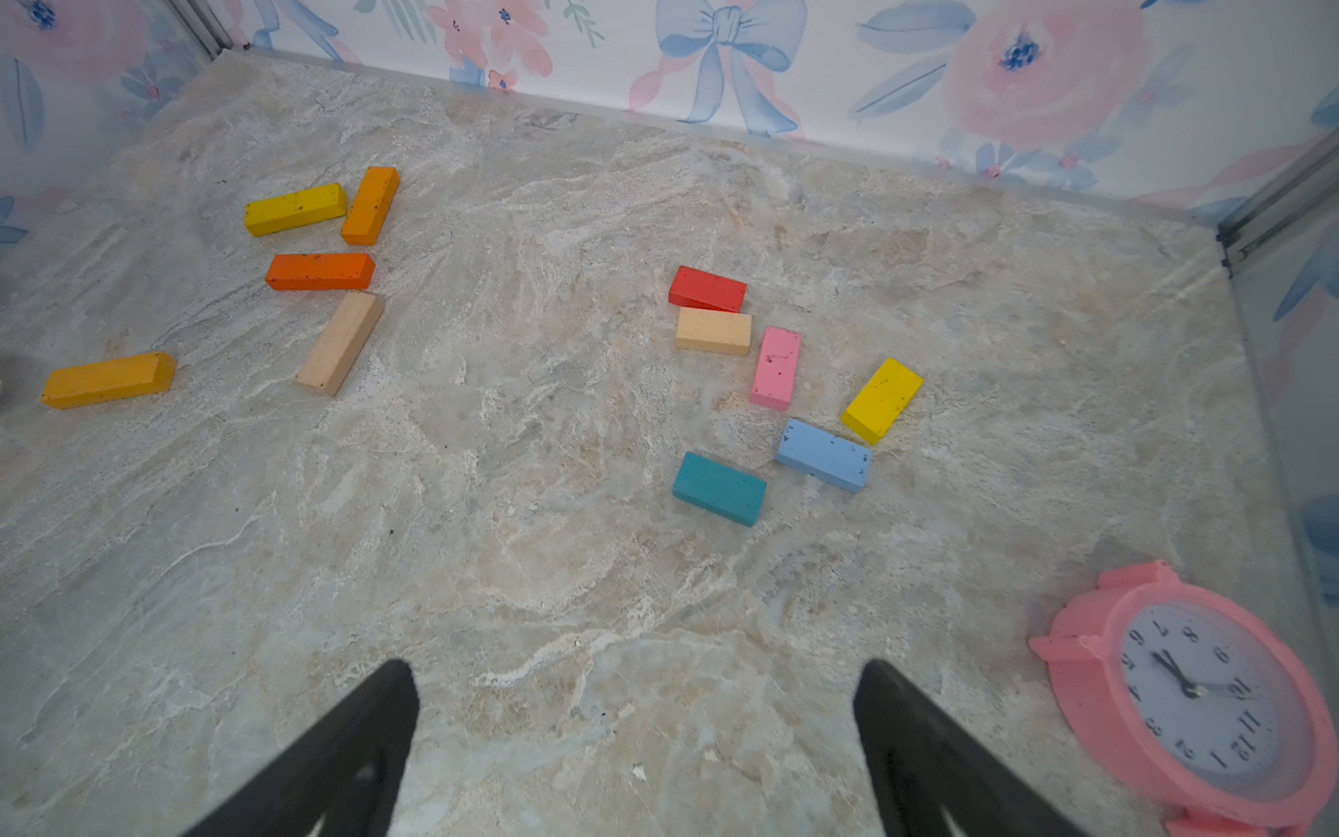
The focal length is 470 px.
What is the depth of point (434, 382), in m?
0.386
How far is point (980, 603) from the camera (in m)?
0.304
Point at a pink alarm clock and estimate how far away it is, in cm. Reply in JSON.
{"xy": [1192, 702], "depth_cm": 25.8}
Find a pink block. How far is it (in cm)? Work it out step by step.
Pixel: (774, 381)
Endpoints: (768, 406), (785, 330)
Apparent size = √((785 - 768)² + (406 - 330)²) = 78 px
Physical size ≈ 6.4 cm
Distance = focal length · physical size / apparent size = 470 · 6.4 / 78 = 38.6 cm
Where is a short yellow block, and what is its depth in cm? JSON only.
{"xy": [872, 413], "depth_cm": 34.6}
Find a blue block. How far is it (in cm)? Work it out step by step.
Pixel: (713, 486)
Endpoints: (678, 473), (760, 505)
Apparent size = √((760 - 678)² + (505 - 473)²) = 88 px
Physical size ≈ 6.0 cm
Distance = focal length · physical size / apparent size = 470 · 6.0 / 88 = 32.0 cm
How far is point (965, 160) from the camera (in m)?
0.480
